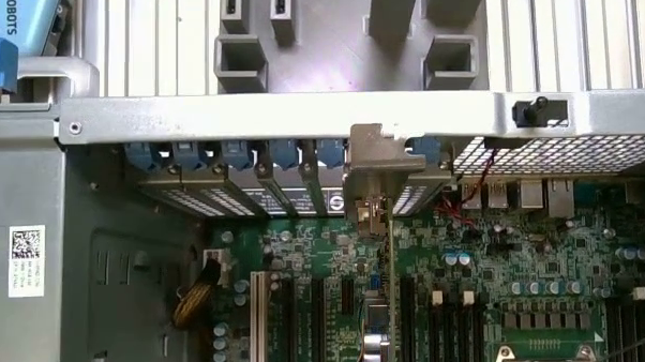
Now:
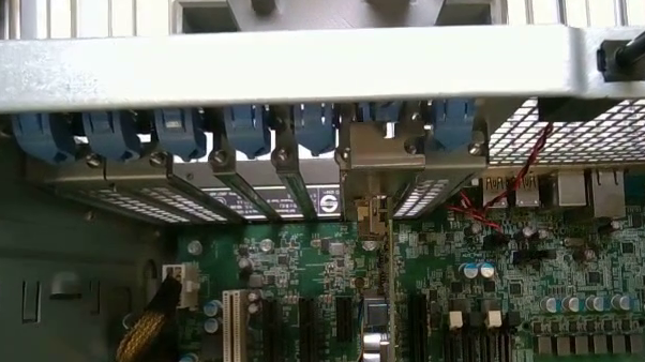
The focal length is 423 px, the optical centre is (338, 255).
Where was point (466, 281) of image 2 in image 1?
[448, 267]
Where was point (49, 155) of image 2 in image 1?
[146, 165]
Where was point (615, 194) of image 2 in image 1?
[566, 199]
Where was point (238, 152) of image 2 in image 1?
[275, 165]
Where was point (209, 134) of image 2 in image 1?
[255, 152]
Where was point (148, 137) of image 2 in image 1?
[212, 153]
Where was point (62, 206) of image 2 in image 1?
[141, 201]
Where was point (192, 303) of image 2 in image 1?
[224, 281]
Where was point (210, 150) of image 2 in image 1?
[255, 163]
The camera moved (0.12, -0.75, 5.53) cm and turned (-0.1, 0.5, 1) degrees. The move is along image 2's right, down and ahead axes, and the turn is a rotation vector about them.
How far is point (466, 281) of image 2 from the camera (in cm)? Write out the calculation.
Match in image 1: (448, 267)
Lens distortion: small
Without the rotation = (448, 267) rotated by (0.1, -0.5, -1) degrees = (444, 264)
Parallax in x = 444 − 466 = -22 px
Pixels from centre = 444 − 338 = 106 px
Depth = (focal length × move right − pixels from centre × move ahead) / parallax = (423 × 0.12 − 106 × 5.53) / (-22) = (50.76 − 586.18) / (-22) = -535.42 / (-22) = 24.3 cm
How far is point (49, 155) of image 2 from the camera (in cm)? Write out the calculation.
Match in image 1: (146, 165)
Lens distortion: small
Without the rotation = (146, 165) rotated by (0.1, -0.5, -1) degrees = (140, 167)
Parallax in x = 140 − 49 = 91 px
Pixels from centre = 140 − 338 = -198 px
Depth = (focal length × move right − pixels from centre × move ahead) / parallax = (423 × 0.12 − (-198) × 5.53) / 91 = (50.76 − (-1094.94)) / 91 = 1145.7 / 91 = 12.6 cm
